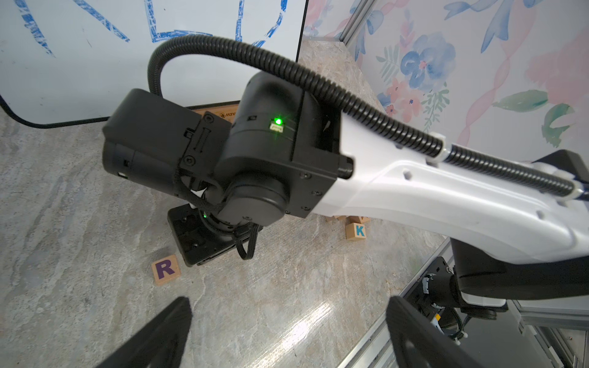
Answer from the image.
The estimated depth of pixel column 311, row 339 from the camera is 350 millimetres.
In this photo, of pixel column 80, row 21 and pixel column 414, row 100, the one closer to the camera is pixel column 80, row 21.
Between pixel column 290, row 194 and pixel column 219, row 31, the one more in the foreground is pixel column 290, row 194.
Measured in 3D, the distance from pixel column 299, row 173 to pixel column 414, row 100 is 754 millimetres.
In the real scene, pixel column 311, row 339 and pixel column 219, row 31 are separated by 484 millimetres, point to point.
